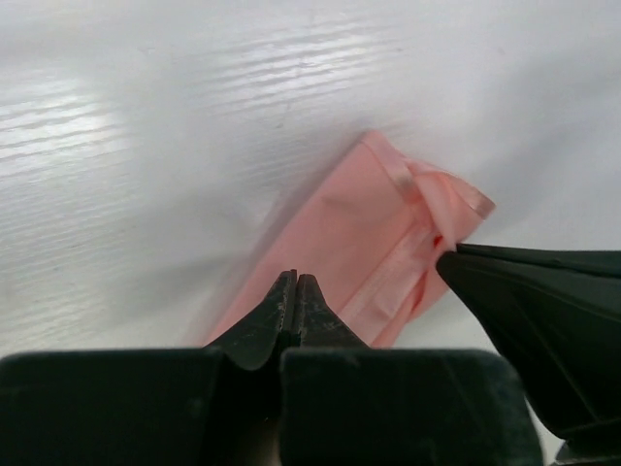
range to the point at (462,84)	0.194 meters.
the point at (571,304)–the point at (456,304) distance	0.116 meters.
the point at (62,343) depth	0.158 meters.
depth reading for the point at (231,110)	0.157 meters.
nearer item, the point at (456,304) vs the point at (571,304)	The point at (571,304).
camera range to the point at (412,66)	0.181 meters.
